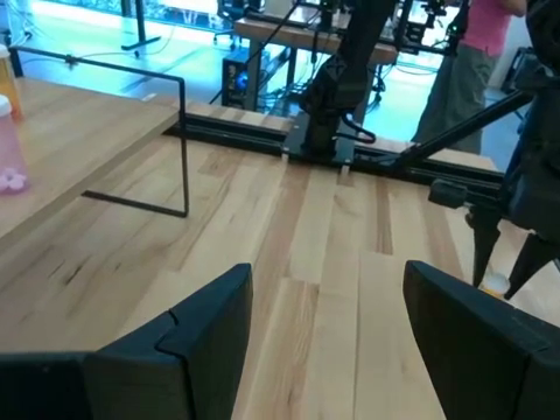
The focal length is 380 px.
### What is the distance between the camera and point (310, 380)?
13.0 in

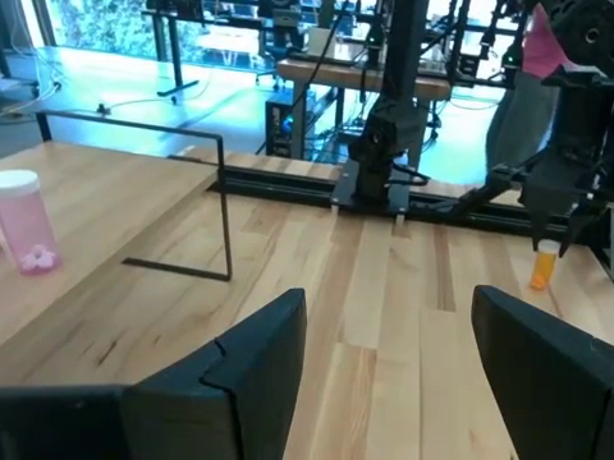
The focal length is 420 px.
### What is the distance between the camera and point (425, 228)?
25.6 in

